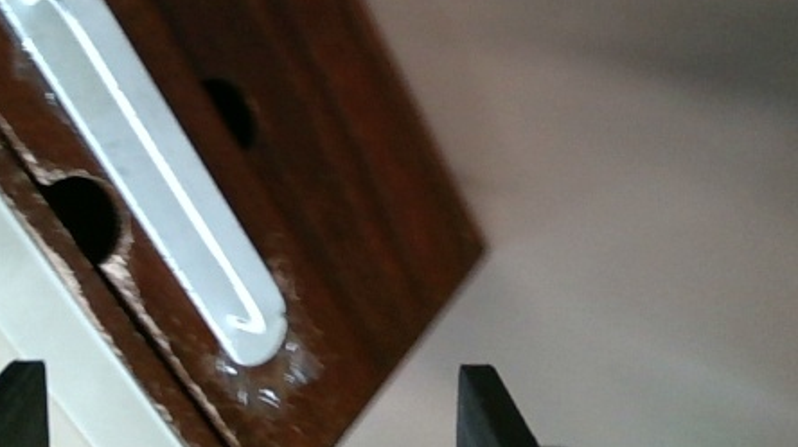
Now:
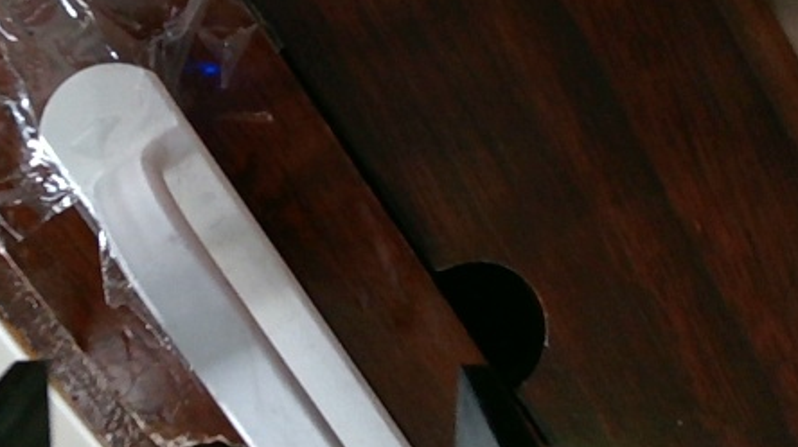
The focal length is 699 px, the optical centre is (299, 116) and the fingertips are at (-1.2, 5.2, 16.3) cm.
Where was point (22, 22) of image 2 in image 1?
out of view
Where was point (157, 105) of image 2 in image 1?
out of view
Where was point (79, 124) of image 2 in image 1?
out of view
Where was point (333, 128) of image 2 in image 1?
out of view
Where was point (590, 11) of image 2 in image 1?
out of view
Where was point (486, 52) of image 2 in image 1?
out of view
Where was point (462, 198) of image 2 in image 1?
[212, 41]
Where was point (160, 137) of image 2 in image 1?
out of view
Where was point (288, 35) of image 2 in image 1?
out of view
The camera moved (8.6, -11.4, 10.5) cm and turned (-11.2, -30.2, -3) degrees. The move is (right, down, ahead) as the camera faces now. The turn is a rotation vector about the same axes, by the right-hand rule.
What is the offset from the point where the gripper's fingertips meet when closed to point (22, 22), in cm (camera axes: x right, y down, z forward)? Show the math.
Match in image 1: out of view, so can't triangulate
Estimated depth ≈ 15.9 cm
Right of the camera = (x − centre x) × depth / focal length = (22 − 299) × 15.9 / 699 = -6.3 cm
Down from the camera = (y − centre y) × depth / focal length = (22 − 116) × 15.9 / 699 = -2.1 cm
From the fingertips = (right, down, depth) − fingertips = (-6.3, -2.1, 15.9) − (-1.2, 5.2, 16.3) = (-5.1, -7.3, -0.4) cm
Between the fingers? no
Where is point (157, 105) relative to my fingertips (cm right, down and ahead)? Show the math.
Match in image 1: out of view, so can't triangulate
Estimated depth ≈ 15.3 cm
Right of the camera = (x − centre x) × depth / focal length = (157 − 299) × 15.3 / 699 = -3.1 cm
Down from the camera = (y − centre y) × depth / focal length = (105 − 116) × 15.3 / 699 = -0.2 cm
From the fingertips = (right, down, depth) − fingertips = (-3.1, -0.2, 15.3) − (-1.2, 5.2, 16.3) = (-1.9, -5.4, -1.0) cm
Between the fingers? no
